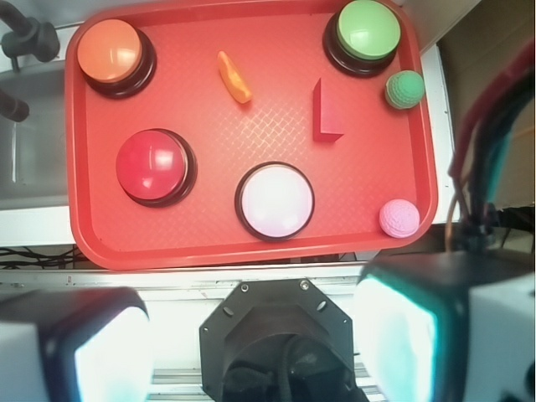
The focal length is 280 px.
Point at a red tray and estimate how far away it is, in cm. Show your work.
Pixel: (380, 162)
Endpoints: (67, 140), (428, 119)
Apparent size = sqrt((428 - 67)^2 + (140 - 119)^2) = 362 px
Real size ≈ 39.8 cm
Distance = focal length * real size / apparent size = 280 * 39.8 / 362 = 30.8 cm
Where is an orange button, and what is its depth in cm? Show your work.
Pixel: (110, 45)
Endpoints: (86, 74), (133, 28)
Apparent size = sqrt((133 - 86)^2 + (74 - 28)^2) = 66 px
Real size ≈ 6.9 cm
Distance = focal length * real size / apparent size = 280 * 6.9 / 66 = 29.3 cm
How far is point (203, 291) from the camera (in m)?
0.293
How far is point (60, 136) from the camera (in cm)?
31.1
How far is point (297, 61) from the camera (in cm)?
31.7
